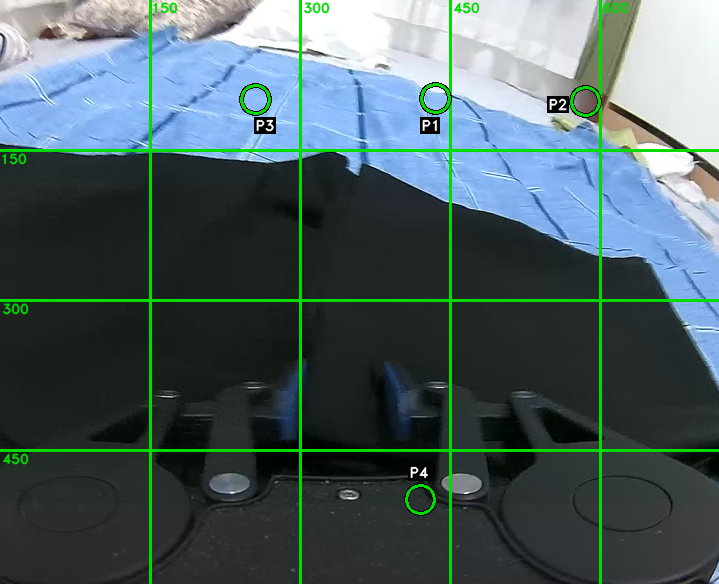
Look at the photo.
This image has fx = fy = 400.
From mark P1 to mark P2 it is 134.3 centimeters.
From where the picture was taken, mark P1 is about 60.8 centimeters away.
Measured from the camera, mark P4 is 5.9 centimeters away.
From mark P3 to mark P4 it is 49.0 centimeters.
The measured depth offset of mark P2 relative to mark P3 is 100.3 centimeters.
